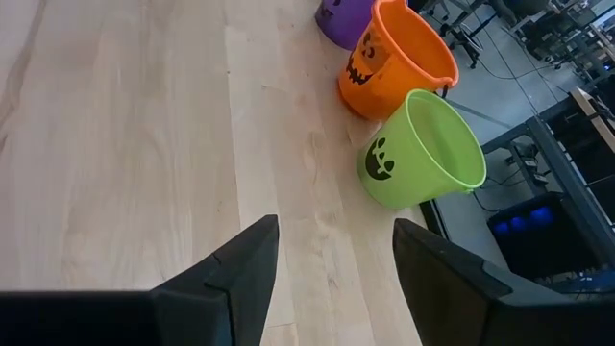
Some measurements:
**Question:** sideways + vertical offset from gripper axis to the orange bucket located at 400,61
Give it in cm.
**Answer:** right: 10.5cm and up: 5.2cm

